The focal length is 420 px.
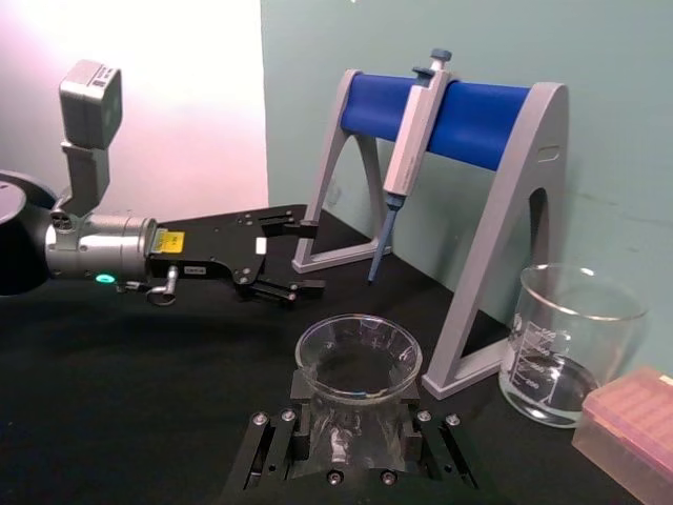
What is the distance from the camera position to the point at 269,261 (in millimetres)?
628

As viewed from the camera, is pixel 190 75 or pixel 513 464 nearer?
pixel 513 464

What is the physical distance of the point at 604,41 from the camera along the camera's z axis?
13.85 inches

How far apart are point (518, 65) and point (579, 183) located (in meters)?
0.138

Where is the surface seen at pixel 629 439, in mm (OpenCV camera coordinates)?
(214, 136, 298)

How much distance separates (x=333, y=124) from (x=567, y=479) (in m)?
0.446

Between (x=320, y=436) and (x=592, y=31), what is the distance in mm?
405

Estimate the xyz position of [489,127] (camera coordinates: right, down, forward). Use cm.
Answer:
(13.3, -10.7, 35.3)

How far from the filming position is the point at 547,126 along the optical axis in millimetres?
314

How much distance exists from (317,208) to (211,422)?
0.316 meters

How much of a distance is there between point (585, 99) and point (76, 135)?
1.353ft

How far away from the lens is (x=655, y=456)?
284 millimetres

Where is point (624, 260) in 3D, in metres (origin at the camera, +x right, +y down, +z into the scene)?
(0.262, 0.007, 0.371)

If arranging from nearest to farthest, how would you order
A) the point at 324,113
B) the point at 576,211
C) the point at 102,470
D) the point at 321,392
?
the point at 321,392 → the point at 102,470 → the point at 576,211 → the point at 324,113

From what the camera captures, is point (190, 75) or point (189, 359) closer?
point (189, 359)

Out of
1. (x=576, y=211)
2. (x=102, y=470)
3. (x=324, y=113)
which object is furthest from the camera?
(x=324, y=113)

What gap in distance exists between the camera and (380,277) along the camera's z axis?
0.599 meters

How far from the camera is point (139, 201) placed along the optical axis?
3.305 ft

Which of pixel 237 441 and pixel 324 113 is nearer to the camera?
pixel 237 441

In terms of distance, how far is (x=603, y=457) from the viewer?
31.9cm

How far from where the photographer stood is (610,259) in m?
0.381

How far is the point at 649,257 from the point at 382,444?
332 millimetres

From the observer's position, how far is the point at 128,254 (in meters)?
0.336
